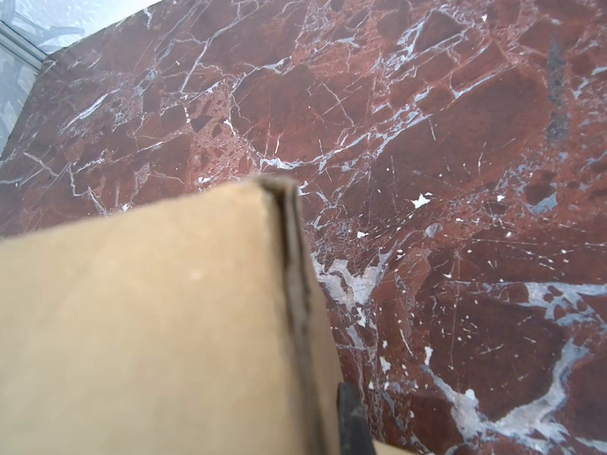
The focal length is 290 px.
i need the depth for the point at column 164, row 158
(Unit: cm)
35.8cm
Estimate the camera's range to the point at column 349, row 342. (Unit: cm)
19.9cm
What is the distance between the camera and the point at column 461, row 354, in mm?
168mm
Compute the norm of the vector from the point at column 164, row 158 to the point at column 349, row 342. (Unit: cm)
29.5cm
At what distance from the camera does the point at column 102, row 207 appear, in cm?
37.7cm
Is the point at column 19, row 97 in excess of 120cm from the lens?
no
